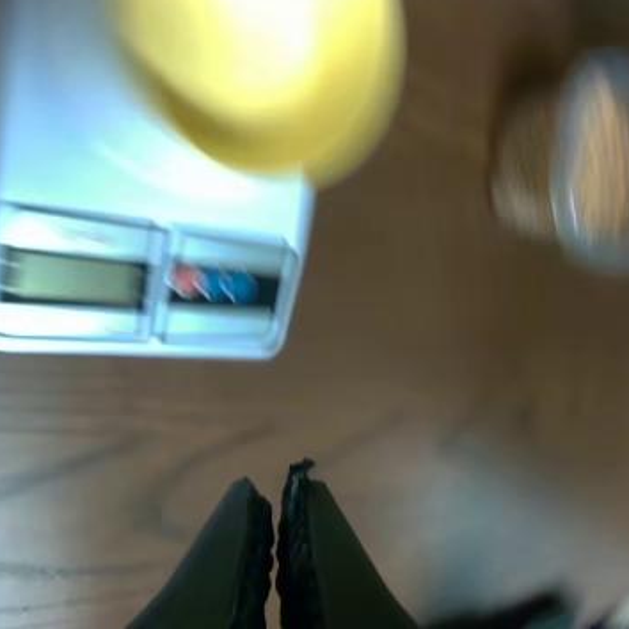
To fit around the display, the fingers should spread 1.9 cm.
The z-distance from the camera to the white scale is 25.9 cm.
The overall length of the display works out to 5.8 cm.
